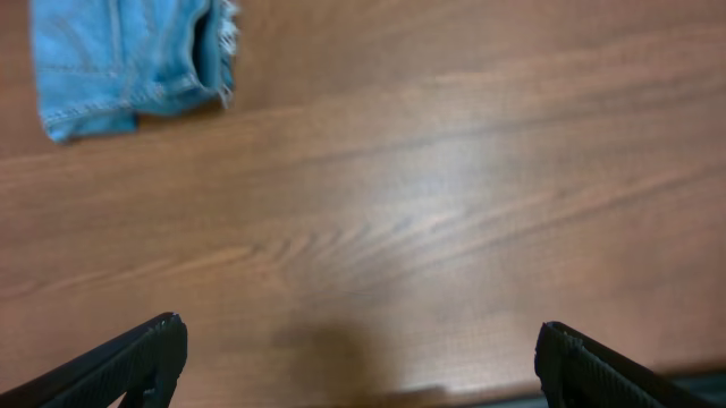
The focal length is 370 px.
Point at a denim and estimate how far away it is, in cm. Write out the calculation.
Pixel: (132, 56)
Endpoints: (35, 70), (230, 70)
Span in the image = 230 − 35 = 195 px
True span ≈ 22.7 cm
Depth = focal length × true span / span in the image = 370 × 22.7 / 195 = 43.1 cm
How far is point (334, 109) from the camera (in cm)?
44.5
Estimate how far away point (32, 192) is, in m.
0.464
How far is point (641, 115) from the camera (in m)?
0.416
